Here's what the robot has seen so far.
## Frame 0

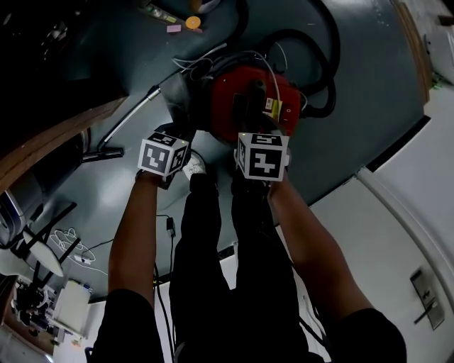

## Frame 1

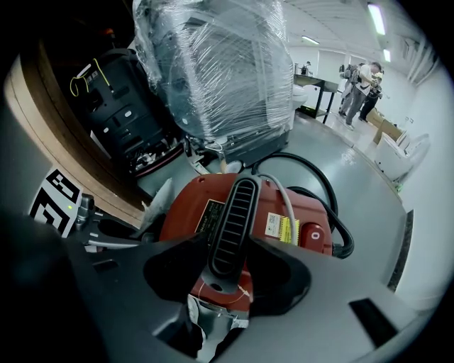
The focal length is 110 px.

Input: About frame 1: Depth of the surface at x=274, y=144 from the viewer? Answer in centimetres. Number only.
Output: 66.1
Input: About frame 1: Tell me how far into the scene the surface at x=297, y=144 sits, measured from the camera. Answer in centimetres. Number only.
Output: 80.5
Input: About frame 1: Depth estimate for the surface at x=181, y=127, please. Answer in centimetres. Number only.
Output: 56.3
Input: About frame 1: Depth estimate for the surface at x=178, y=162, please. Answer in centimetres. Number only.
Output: 87.2
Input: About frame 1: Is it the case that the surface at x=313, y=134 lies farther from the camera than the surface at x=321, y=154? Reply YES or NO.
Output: YES
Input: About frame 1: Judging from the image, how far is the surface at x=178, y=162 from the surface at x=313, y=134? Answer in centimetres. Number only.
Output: 134.1
